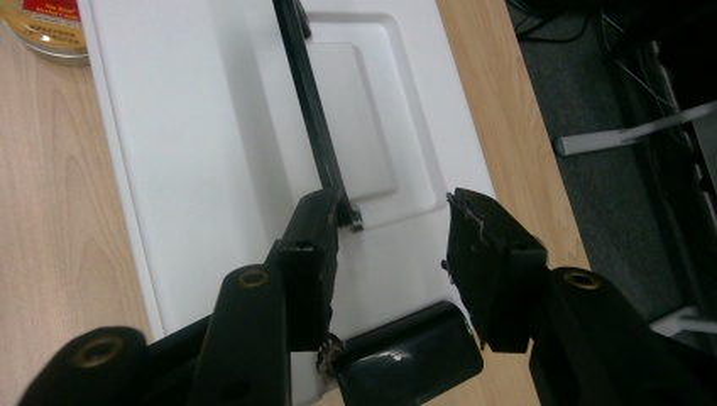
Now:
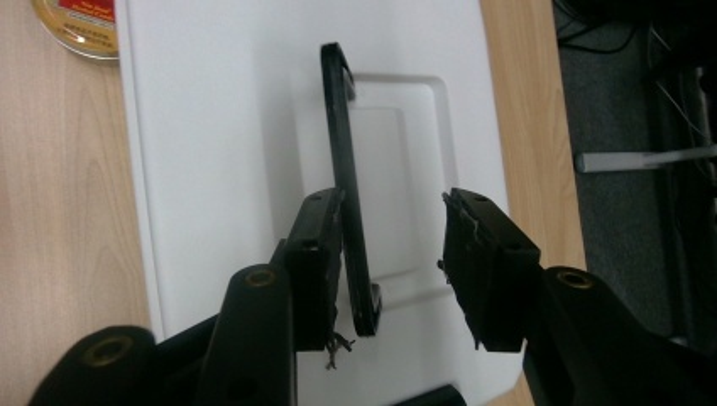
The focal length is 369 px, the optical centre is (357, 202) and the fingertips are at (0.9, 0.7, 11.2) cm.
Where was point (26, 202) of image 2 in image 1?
[5, 202]
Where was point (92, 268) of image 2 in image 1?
[78, 261]
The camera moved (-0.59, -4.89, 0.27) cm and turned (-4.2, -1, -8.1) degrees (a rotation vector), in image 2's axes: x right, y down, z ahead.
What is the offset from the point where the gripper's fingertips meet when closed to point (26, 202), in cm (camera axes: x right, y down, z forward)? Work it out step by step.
In image 1: (5, 202)
Lens distortion: small
Without the rotation = (5, 202) rotated by (4.2, 1, 8.1) degrees = (20, 126)
Disparity in y = 126 - 202 = -76 px
Pixels from centre = 126 - 202 = -76 px
Depth = (focal length · move down - pixels from centre · move ahead) / disparity = (369 · (-4.89) - (-76) · 0.27) / (-76) = (-1804.41 - (-20.52)) / (-76) = -1783.89 / (-76) = 23.5 cm
Right of the camera ≈ -21.4 cm
Down from the camera ≈ 0.0 cm
From the fingertips = (right, down, depth) - fingertips = (-21.4, 0.0, 23.5) - (0.9, 0.7, 11.2) = (-22.3, -0.7, 12.3) cm
Would the fingertips close on that exact spot? no
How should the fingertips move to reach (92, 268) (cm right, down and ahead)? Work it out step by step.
In image 1: (78, 261)
Lens distortion: small
Without the rotation = (78, 261) rotated by (4.2, 1, 8.1) degrees = (86, 194)
Disparity in y = 194 - 268 = -74 px
Pixels from centre = 194 - 202 = -8 px
Depth = (focal length · move down - pixels from centre · move ahead) / disparity = (369 · (-4.89) - (-8) · 0.27) / (-74) = (-1804.41 - (-2.16)) / (-74) = -1802.25 / (-74) = 24.4 cm
Right of the camera ≈ -17.8 cm
Down from the camera ≈ 4.4 cm
From the fingertips = (right, down, depth) - fingertips = (-17.8, 4.4, 24.4) - (0.9, 0.7, 11.2) = (-18.7, 3.7, 13.2) cm
Would the fingertips close on that exact spot? no
